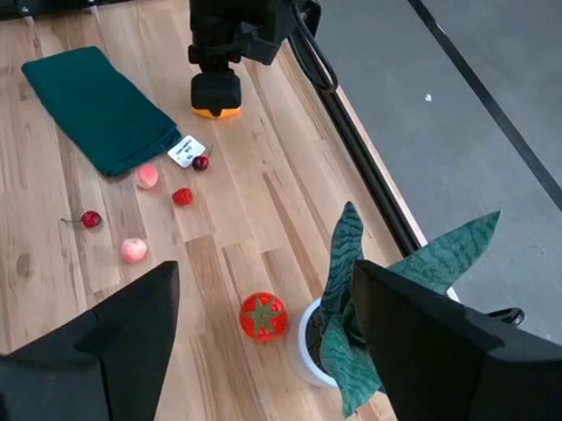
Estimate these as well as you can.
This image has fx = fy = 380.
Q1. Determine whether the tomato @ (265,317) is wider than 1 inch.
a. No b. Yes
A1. b.

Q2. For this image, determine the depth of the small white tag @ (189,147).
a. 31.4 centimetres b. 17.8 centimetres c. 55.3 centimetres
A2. c.

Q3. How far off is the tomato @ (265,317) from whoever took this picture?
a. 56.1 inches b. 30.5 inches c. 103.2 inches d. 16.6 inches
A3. d.

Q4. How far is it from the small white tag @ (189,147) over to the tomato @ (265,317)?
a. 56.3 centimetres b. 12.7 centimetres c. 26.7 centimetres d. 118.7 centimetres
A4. c.

